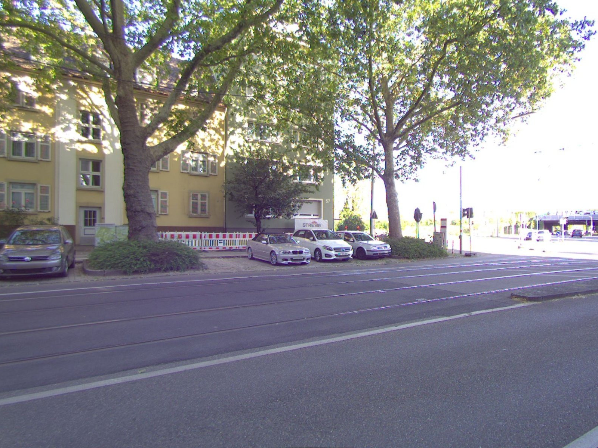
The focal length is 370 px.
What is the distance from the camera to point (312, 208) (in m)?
32.2

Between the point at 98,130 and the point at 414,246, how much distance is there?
20.8 m

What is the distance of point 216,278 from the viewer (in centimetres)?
1026

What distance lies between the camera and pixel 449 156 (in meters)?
29.4

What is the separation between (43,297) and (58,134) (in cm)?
1929

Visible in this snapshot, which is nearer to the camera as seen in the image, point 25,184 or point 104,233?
point 104,233

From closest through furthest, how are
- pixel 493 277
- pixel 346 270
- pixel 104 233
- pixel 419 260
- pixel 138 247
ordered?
pixel 493 277 → pixel 346 270 → pixel 138 247 → pixel 104 233 → pixel 419 260

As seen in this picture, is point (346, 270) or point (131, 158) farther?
point (131, 158)

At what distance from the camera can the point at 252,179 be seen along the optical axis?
991 inches

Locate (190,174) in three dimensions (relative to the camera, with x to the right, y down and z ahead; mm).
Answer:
(-7811, -3456, 27153)

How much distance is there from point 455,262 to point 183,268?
423 inches

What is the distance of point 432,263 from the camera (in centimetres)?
1470

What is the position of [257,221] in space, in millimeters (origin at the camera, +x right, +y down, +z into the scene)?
(-3019, -185, 27140)

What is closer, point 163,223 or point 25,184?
point 25,184

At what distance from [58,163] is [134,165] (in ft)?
39.5

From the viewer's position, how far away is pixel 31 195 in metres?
22.7

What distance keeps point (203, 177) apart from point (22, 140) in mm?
10640

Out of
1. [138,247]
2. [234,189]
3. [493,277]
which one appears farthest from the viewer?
[234,189]

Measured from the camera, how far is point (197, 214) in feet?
89.8

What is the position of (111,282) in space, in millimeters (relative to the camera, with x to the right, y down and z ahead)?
(-4801, 1455, 9715)

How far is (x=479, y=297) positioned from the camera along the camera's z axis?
7414 millimetres

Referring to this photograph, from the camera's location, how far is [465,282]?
30.7 ft

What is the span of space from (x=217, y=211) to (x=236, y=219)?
5.04 ft
